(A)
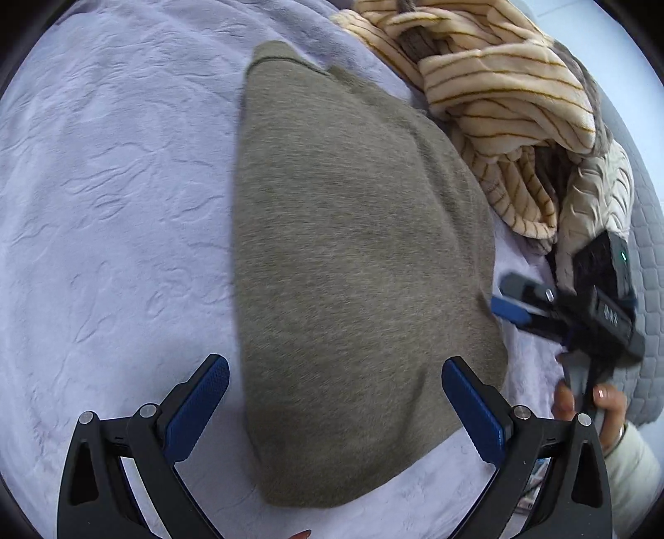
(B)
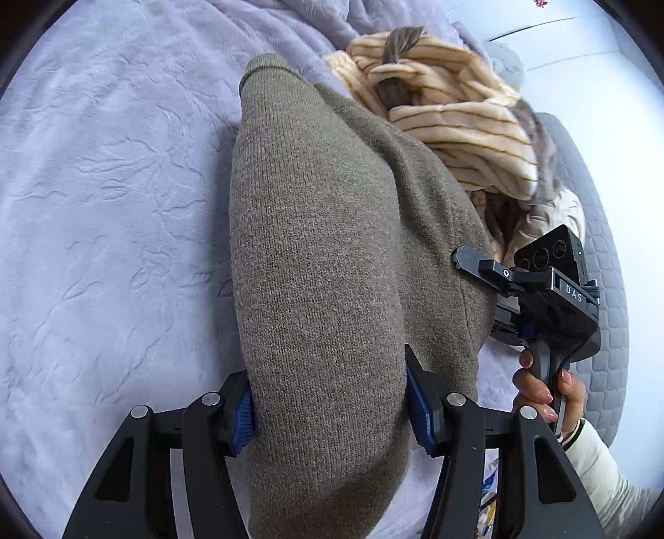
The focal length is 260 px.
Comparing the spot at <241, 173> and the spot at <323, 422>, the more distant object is the spot at <241, 173>.
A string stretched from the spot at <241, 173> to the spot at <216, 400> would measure 94 millimeters.
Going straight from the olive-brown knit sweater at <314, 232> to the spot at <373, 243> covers 27 millimeters.
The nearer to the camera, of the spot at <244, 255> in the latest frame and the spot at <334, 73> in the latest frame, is the spot at <244, 255> in the latest frame.
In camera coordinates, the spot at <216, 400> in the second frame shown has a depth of 73 millimeters.
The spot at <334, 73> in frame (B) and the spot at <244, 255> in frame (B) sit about 277 millimeters from each other.
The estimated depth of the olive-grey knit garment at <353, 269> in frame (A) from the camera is 131 millimeters.
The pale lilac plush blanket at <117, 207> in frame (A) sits 95 millimeters from the camera.
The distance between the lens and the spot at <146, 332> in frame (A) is 102 millimeters.
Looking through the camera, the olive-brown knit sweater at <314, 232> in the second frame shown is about 94 millimeters away.
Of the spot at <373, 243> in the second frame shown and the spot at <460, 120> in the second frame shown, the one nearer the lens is the spot at <373, 243> in the second frame shown.
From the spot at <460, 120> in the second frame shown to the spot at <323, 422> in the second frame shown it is 255 millimeters.
